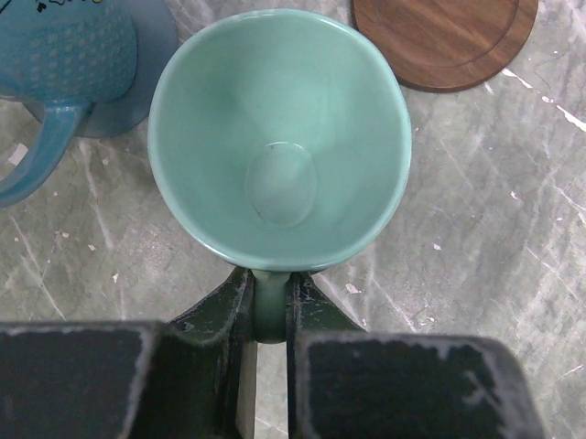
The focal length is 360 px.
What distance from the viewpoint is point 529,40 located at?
0.178 meters

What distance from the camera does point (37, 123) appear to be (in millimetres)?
189

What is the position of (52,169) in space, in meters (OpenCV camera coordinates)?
(-0.097, -0.021, 0.144)

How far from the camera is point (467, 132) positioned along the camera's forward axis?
0.595 ft

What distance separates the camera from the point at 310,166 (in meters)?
0.164

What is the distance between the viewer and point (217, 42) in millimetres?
128

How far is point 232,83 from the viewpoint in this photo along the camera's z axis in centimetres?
14.2

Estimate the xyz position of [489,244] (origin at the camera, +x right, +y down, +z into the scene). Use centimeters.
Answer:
(10.2, 1.2, 18.4)

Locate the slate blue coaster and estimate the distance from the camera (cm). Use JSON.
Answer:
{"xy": [157, 47], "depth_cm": 18.3}

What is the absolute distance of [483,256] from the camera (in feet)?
0.605

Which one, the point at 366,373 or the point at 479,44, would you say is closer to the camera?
the point at 366,373

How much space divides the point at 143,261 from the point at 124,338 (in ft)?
0.560

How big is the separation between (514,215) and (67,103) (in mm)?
219

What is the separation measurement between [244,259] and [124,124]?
0.122 meters

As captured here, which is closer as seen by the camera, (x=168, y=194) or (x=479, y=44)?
(x=168, y=194)

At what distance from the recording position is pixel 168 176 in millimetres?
119

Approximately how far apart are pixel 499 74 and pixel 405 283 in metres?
0.117

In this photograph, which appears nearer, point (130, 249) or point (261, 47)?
point (261, 47)
